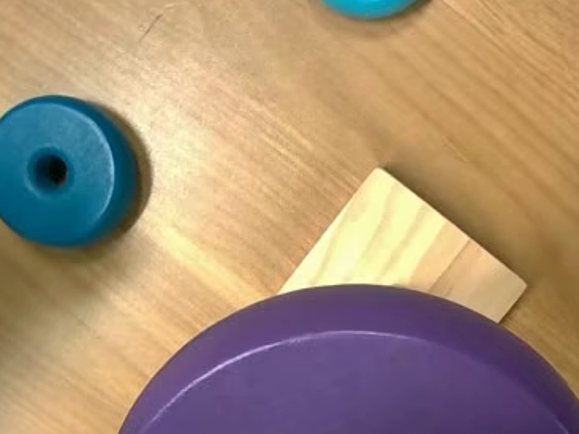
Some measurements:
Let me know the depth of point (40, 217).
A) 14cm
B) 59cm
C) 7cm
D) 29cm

D

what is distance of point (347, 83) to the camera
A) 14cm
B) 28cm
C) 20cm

B

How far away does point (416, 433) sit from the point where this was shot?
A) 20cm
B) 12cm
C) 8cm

C

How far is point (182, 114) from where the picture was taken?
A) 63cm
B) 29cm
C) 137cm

B

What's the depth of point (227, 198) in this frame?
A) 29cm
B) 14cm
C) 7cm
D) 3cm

A

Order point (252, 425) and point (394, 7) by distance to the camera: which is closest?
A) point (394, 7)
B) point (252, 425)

B

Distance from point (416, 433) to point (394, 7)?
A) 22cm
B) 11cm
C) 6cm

A

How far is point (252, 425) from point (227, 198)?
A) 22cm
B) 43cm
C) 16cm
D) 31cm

A

